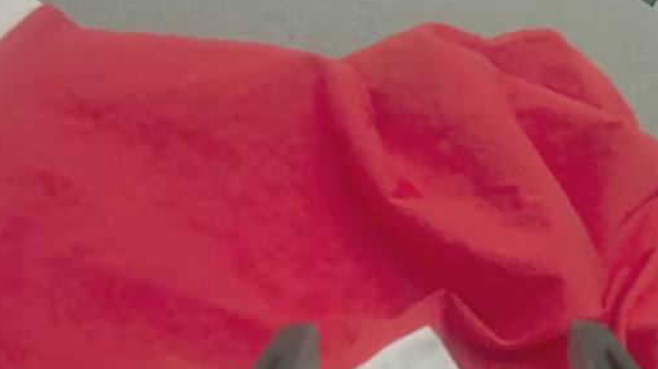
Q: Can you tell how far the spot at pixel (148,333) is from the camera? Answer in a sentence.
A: The distance between the lens and the spot at pixel (148,333) is 16.3 centimetres.
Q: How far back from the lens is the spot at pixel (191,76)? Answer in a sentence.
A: The spot at pixel (191,76) is at a depth of 20.8 centimetres.
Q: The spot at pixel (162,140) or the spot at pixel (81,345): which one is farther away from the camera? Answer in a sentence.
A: Depth comparison of the spot at pixel (162,140) and the spot at pixel (81,345): the farther is the spot at pixel (162,140).
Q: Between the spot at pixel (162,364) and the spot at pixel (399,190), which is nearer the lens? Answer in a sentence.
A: Measured from the camera, the closer of the spot at pixel (399,190) and the spot at pixel (162,364) is the spot at pixel (162,364).
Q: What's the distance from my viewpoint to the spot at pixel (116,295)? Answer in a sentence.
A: The distance between the lens and the spot at pixel (116,295) is 16.7 centimetres.
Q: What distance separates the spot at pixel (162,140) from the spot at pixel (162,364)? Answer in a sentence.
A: Measured point to point, the spot at pixel (162,140) and the spot at pixel (162,364) are 6.9 centimetres apart.
